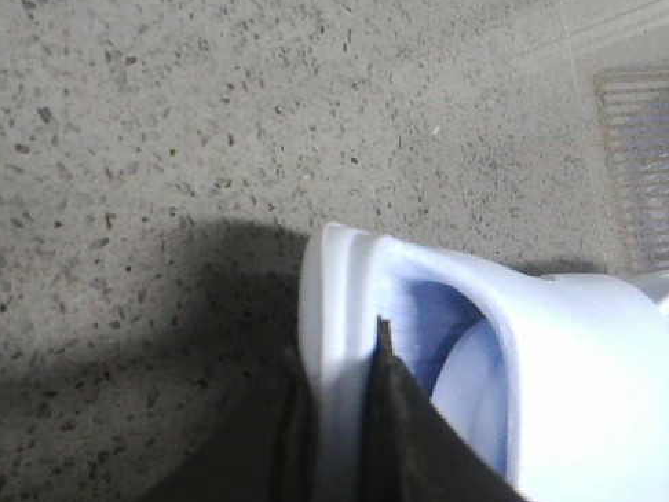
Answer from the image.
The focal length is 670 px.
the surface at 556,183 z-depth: 32.7cm
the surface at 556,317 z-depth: 16.8cm
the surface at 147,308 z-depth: 14.3cm
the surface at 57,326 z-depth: 12.7cm
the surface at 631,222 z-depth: 40.4cm
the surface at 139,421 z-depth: 13.6cm
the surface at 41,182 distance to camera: 13.0cm
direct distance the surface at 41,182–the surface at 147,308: 3.3cm
